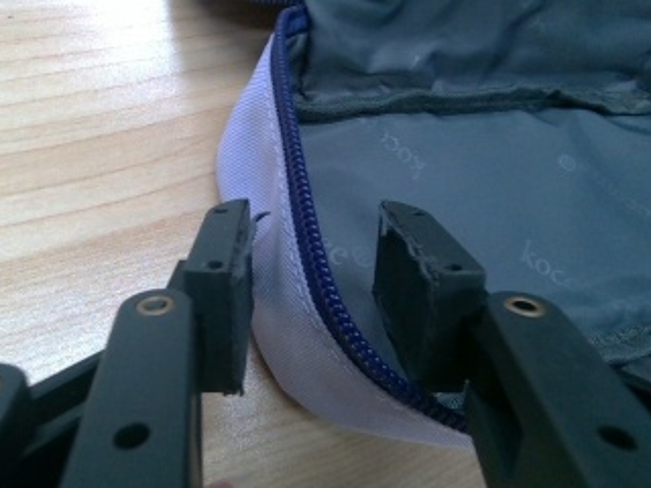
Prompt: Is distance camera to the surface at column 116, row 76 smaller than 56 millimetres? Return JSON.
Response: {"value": false}

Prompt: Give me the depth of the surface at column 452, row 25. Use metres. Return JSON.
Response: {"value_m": 0.156}

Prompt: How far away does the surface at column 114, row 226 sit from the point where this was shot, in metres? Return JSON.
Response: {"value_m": 0.115}

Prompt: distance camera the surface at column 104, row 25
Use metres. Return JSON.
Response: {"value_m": 0.144}

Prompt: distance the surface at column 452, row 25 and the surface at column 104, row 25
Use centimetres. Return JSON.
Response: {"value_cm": 12.0}

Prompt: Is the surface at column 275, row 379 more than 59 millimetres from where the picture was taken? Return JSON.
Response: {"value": true}

